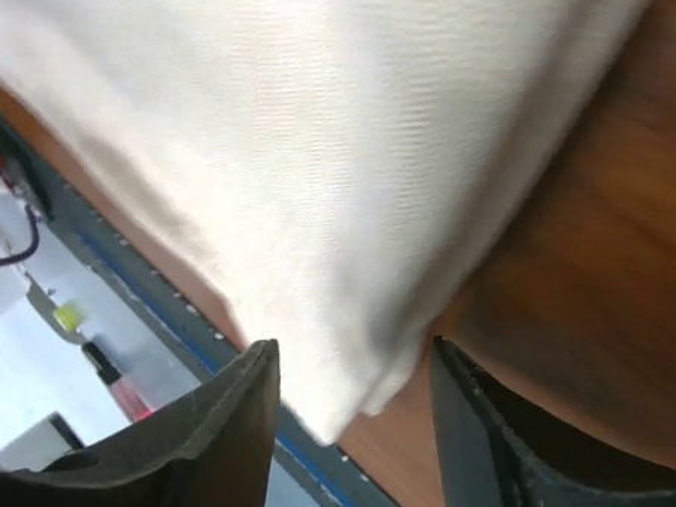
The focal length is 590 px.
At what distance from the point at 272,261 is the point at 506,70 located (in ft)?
0.364

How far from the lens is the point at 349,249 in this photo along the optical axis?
146 mm

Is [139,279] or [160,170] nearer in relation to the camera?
[160,170]

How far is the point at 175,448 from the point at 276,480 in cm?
39.4

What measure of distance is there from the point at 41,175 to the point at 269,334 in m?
0.305

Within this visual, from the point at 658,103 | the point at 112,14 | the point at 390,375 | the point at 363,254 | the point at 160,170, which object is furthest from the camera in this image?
the point at 160,170

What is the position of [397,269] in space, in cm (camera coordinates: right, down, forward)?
(1.4, 0.4, 13.4)

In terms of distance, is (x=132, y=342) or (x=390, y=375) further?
(x=132, y=342)

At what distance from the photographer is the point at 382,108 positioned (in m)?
0.115

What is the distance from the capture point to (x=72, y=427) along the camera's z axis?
7.948 feet

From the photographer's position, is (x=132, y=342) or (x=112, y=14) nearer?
(x=112, y=14)

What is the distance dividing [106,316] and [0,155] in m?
0.195

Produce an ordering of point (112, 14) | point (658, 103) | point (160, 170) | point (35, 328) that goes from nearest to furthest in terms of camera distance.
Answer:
point (658, 103), point (112, 14), point (160, 170), point (35, 328)

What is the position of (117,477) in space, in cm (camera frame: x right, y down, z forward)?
(-2.3, 2.4, 6.1)

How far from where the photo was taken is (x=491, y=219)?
0.375 ft

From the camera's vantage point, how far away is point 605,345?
4.48 inches

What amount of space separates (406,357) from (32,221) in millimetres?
507

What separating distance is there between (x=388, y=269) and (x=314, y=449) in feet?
0.703

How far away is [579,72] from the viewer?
8.4 cm

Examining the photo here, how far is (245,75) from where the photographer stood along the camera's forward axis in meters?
0.149

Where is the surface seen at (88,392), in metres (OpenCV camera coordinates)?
(-1.043, 0.586, 2.460)

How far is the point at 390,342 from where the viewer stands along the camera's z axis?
0.152 m

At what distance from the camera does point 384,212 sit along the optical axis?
128mm
